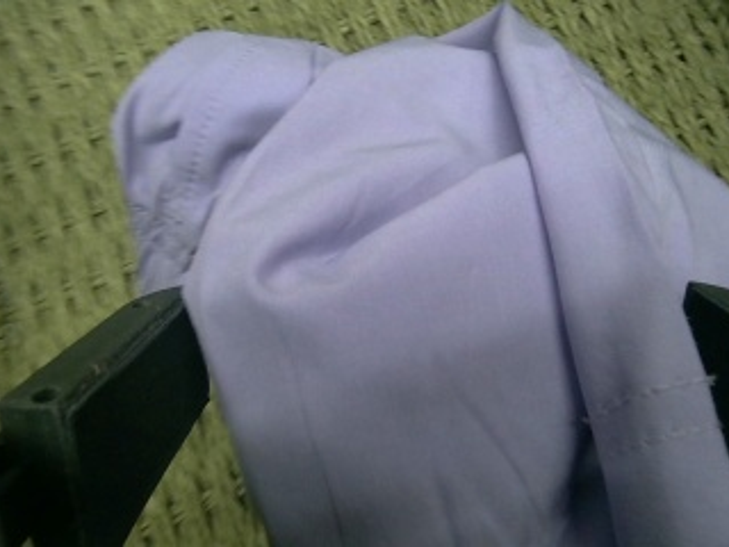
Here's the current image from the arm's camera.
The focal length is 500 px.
depth offset point <42, 53> relative to point <563, 42> (millimetres): 24
farther object (point <185, 488> | point <725, 315>): point <185, 488>
point <176, 352> → point <78, 327> length (millimetres): 98
depth order point <176, 352> vs point <78, 327> - farther: point <78, 327>
viewer distance to point <707, 354> (millimetres): 78
range point <563, 42> to point <42, 53> (millimetres): 179
